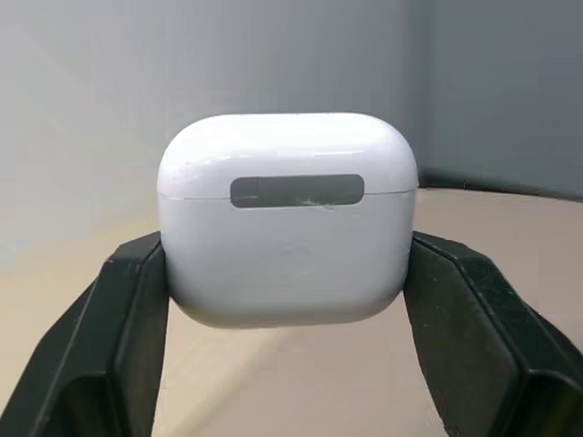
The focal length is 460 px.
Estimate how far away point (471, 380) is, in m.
0.068
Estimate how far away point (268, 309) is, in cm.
9.0
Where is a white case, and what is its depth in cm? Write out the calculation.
Pixel: (287, 218)
Endpoints: (160, 223), (413, 218)
Span in pixels = √((413 − 160)² + (223 − 218)²) = 253 px
Physical span ≈ 4.8 cm
Distance from the camera = focal length × physical span / span in pixels = 460 × 4.8 / 253 = 8.7 cm
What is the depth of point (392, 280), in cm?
8.9
